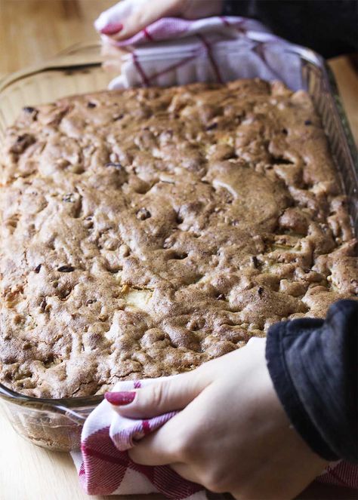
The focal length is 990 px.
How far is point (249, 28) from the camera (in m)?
0.788
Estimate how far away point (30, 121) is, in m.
0.733
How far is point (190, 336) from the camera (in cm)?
56.5
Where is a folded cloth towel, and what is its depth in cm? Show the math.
Pixel: (202, 51)
Opposite edges: (105, 44), (316, 57)
Size in the image = sqrt((316 - 105)^2 + (57 - 44)^2) = 211 px
Real size ≈ 16.5 cm
Distance = focal length * real size / size in the image = 990 * 16.5 / 211 = 77.4 cm
